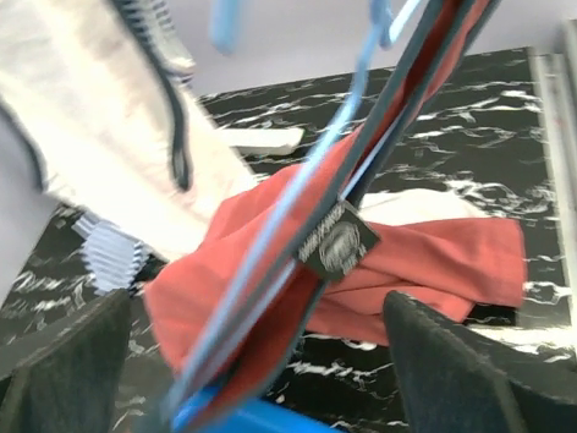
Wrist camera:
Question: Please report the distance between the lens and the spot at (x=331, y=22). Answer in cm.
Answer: The camera is 71.2 centimeters from the spot at (x=331, y=22).

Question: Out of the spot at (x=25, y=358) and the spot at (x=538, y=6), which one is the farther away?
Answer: The farther one is the spot at (x=538, y=6).

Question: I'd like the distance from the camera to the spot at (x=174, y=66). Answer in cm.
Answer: Roughly 45.6 centimeters.

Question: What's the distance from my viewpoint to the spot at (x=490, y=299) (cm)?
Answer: The spot at (x=490, y=299) sits about 43.2 centimeters away.

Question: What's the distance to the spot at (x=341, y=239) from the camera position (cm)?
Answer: That's 24.5 centimeters.

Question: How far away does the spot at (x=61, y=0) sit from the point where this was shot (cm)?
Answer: Close to 38.7 centimeters.

